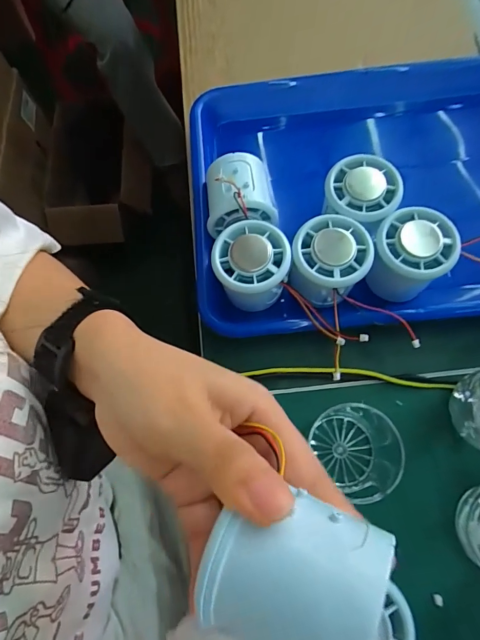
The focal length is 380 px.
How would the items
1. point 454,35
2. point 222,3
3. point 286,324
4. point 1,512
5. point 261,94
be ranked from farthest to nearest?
point 454,35 → point 222,3 → point 261,94 → point 286,324 → point 1,512

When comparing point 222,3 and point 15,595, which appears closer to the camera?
point 15,595

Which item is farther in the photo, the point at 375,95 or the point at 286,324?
the point at 375,95

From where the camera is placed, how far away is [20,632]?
19.6cm

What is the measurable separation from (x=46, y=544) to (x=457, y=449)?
0.28 m

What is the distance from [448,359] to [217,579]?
0.837ft

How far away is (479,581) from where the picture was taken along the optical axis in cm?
25.3

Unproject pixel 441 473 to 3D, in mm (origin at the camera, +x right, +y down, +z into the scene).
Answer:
(147, 112, 280)

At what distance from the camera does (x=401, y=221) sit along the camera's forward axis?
279 millimetres

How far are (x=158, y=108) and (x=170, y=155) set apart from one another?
0.12m

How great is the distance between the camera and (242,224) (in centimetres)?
28.2

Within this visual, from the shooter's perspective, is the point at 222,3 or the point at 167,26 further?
the point at 167,26

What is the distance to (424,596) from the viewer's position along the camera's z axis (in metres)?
0.26

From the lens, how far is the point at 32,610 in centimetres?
20.8

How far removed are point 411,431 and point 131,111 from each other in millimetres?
1045

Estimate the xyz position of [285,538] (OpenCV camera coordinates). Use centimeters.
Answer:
(1.5, 7.2, 12.6)

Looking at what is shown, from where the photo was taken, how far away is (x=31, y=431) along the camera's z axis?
0.697 feet

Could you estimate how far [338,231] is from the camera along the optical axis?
274 millimetres

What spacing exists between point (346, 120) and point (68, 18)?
877 mm

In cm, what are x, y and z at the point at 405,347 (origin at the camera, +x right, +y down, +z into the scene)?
(13.3, 2.2, 30.6)

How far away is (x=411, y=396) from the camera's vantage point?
0.30 m

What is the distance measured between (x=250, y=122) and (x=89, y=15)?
2.415 feet

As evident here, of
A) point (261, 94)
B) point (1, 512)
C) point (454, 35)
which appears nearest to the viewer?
point (1, 512)
